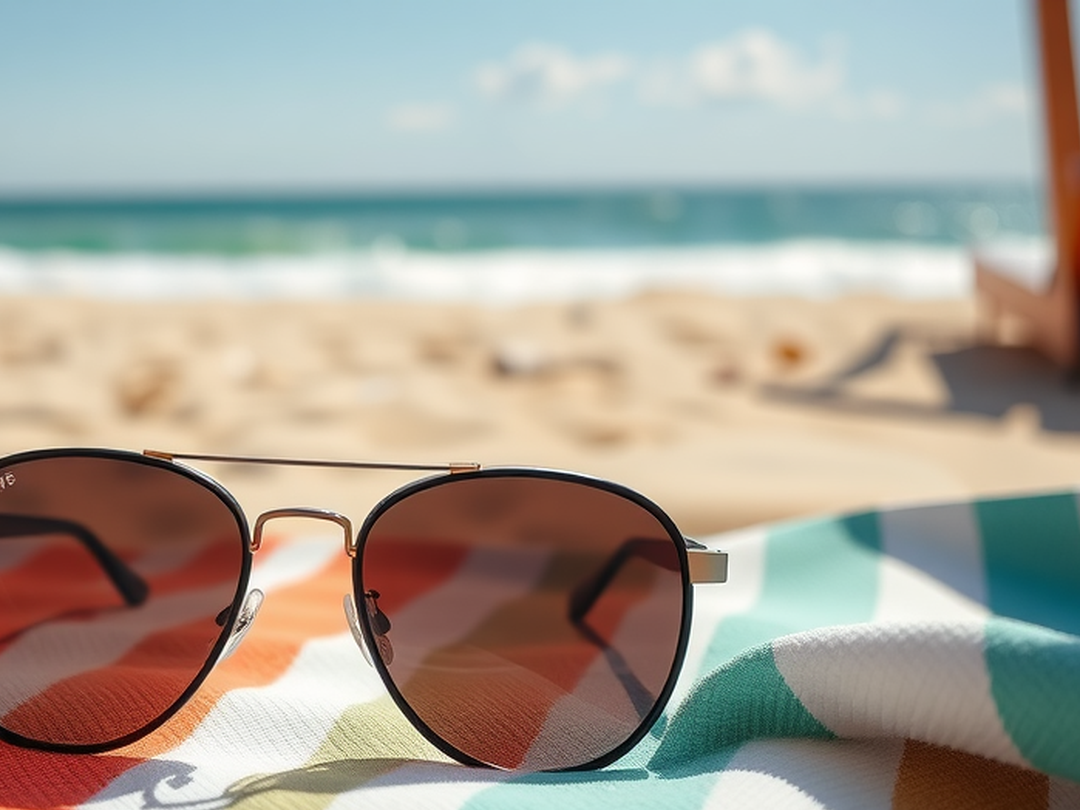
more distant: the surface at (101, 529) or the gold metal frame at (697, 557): The surface at (101, 529)
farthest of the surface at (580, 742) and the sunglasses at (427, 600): The sunglasses at (427, 600)
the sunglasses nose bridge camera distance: 26 cm
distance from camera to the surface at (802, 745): 21 cm
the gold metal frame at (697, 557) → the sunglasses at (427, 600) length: 6 cm
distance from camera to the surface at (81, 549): 28 cm
